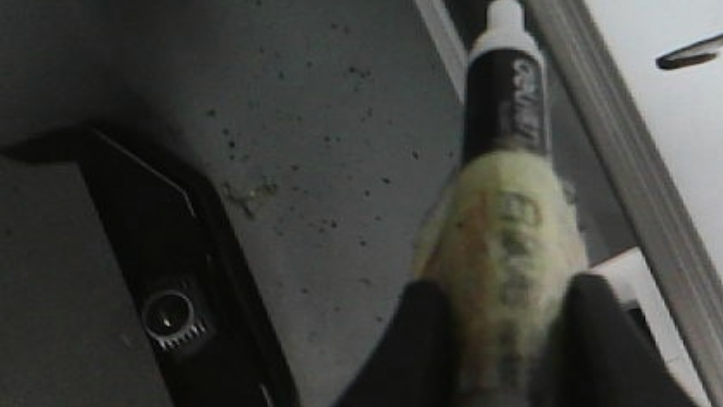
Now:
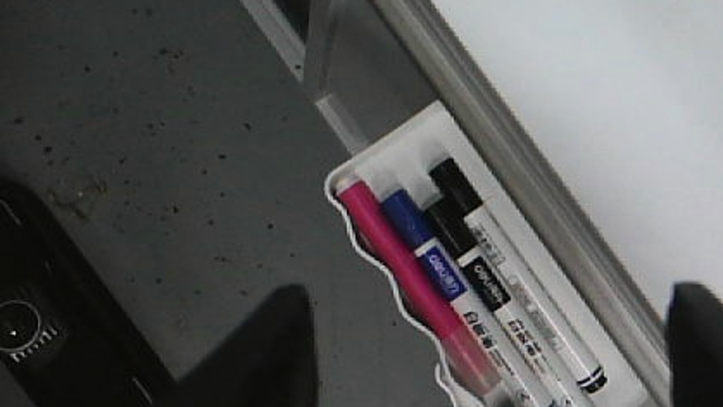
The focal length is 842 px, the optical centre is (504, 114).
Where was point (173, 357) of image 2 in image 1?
[301, 369]
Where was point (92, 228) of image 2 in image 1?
[255, 227]
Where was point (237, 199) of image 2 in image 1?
[391, 226]
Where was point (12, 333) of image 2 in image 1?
[166, 323]
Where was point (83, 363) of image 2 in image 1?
[224, 365]
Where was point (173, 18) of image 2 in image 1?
[366, 38]
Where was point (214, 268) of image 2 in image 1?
[358, 290]
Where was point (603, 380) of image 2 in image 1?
out of view
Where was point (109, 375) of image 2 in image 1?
[245, 382]
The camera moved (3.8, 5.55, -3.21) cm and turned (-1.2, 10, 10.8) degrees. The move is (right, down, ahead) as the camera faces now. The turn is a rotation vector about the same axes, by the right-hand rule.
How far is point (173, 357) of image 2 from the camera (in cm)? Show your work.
Match in image 1: (301, 369)
Lens distortion: small
Without the rotation = (301, 369) rotated by (1.2, -10, -10.8) degrees = (194, 412)
Disparity in y = 412 - 357 = 55 px
Pixels from centre = 412 - 114 = 298 px
Depth = (focal length * move down - pixels from centre * move ahead) / disparity = (842 * 5.55 - 298 * (-3.21)) / 55 = (4673.1 - (-956.58)) / 55 = 5629.68 / 55 = 102.4 cm
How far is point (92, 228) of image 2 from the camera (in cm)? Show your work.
Match in image 1: (255, 227)
Lens distortion: small
Without the rotation = (255, 227) rotated by (1.2, -10, -10.8) degrees = (113, 278)
Disparity in y = 278 - 228 = 50 px
Pixels from centre = 278 - 114 = 164 px
Depth = (focal length * move down - pixels from centre * move ahead) / disparity = (842 * 5.55 - 164 * (-3.21)) / 50 = (4673.1 - (-526.44)) / 50 = 5199.54 / 50 = 104.0 cm
